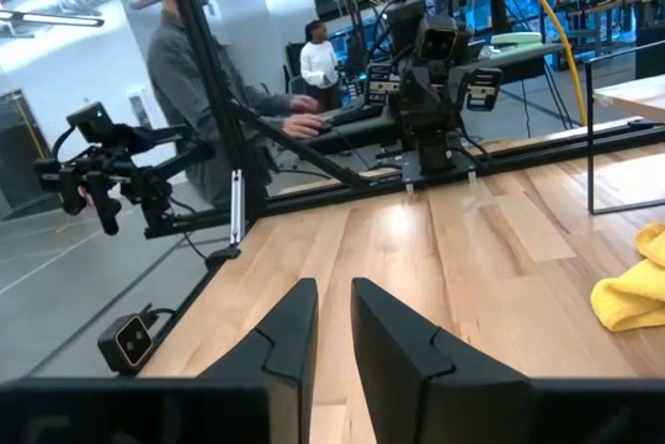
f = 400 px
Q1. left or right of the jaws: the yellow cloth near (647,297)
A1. right

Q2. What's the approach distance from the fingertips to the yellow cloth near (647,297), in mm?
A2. 173

